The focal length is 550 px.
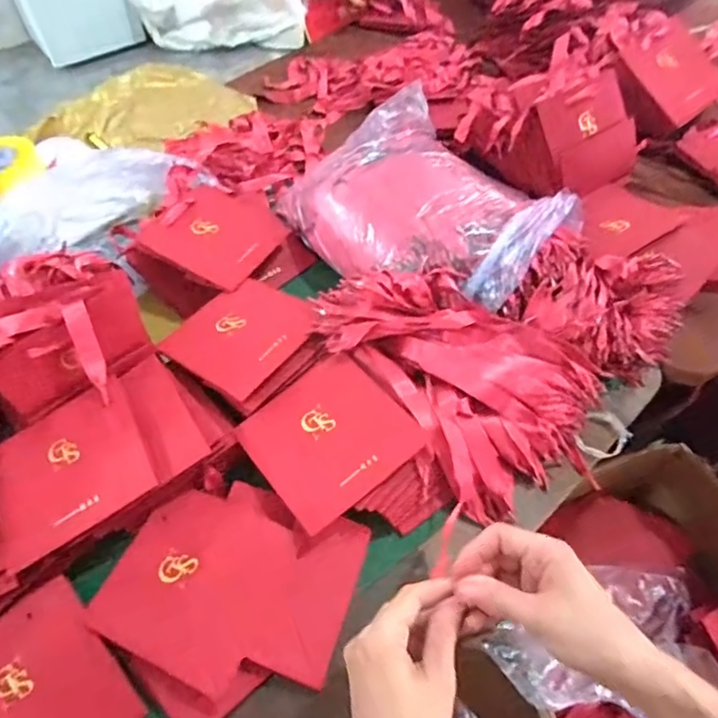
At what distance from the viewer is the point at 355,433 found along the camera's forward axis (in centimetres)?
51.5

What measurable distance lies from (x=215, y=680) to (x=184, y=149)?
72.5cm

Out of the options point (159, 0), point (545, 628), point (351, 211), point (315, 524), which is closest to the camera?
point (545, 628)

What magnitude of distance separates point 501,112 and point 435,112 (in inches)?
7.27

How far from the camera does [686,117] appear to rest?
841 mm

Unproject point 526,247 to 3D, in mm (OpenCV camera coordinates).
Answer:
(176, -117, 586)

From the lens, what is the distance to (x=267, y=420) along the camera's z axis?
1.750 feet

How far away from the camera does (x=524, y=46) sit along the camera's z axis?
3.215 feet

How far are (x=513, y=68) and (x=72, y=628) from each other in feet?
3.427

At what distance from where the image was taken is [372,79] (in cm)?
97.3

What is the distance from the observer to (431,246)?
60.8 centimetres

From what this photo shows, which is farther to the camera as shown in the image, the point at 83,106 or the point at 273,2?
the point at 273,2

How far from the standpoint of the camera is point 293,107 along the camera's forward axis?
1.012 metres

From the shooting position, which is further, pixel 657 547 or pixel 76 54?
pixel 76 54

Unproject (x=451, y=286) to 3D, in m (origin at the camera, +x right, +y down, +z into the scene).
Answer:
(0.096, -0.076, 0.579)

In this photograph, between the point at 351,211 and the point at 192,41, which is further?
the point at 192,41

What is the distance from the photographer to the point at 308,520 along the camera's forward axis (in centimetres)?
47.1

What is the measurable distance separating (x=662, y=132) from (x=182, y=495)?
826 mm

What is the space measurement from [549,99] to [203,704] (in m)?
0.766

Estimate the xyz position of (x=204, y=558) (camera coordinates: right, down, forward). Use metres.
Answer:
(-0.136, 0.175, 0.474)

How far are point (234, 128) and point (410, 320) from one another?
540 millimetres

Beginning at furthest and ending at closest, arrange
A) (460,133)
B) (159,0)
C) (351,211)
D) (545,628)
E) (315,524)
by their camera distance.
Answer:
(159,0) → (460,133) → (351,211) → (315,524) → (545,628)

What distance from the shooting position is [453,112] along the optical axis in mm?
934
